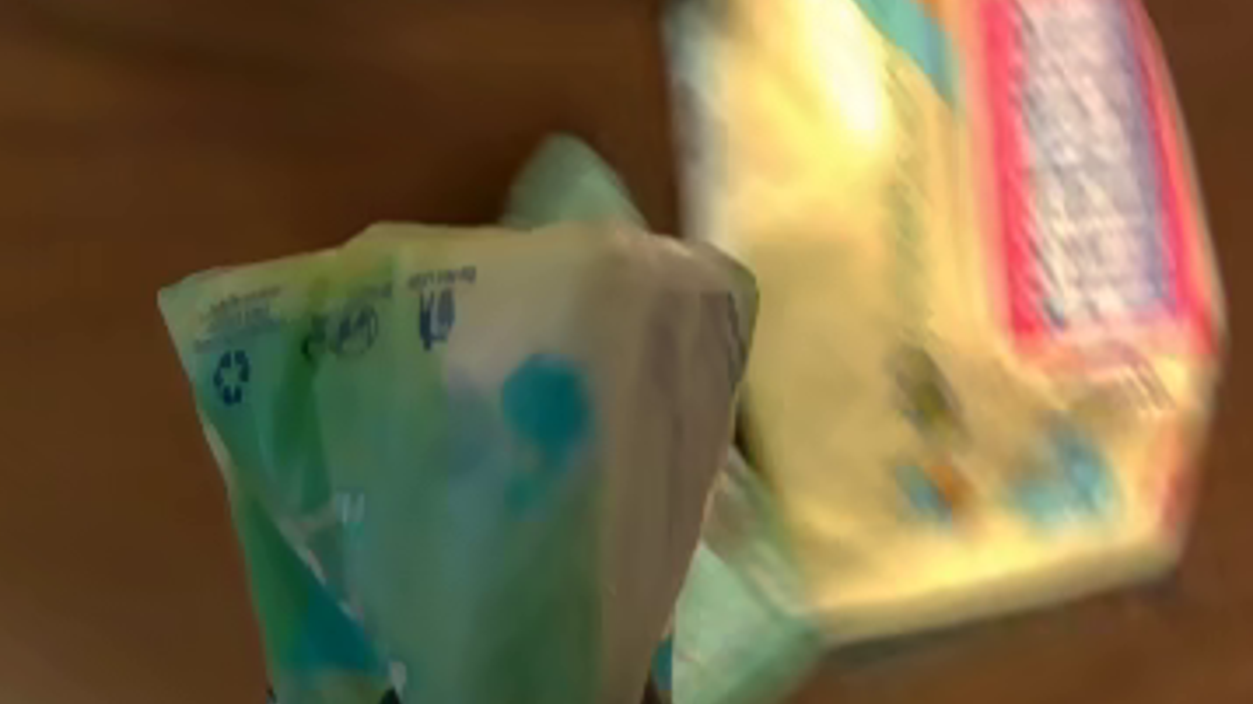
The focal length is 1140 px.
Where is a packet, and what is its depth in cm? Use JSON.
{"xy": [460, 380], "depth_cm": 8.2}
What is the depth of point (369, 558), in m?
0.09
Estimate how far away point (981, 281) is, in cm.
25.1
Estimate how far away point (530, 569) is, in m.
0.08
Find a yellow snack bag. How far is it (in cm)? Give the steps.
Pixel: (936, 145)
Endpoints: (686, 212), (1173, 99)
Span in the image = sqrt((1173 - 686)^2 + (212 - 99)^2) = 500 px
True span ≈ 10.7 cm
Distance = focal length * true span / span in the image = 1140 * 10.7 / 500 = 24.4 cm
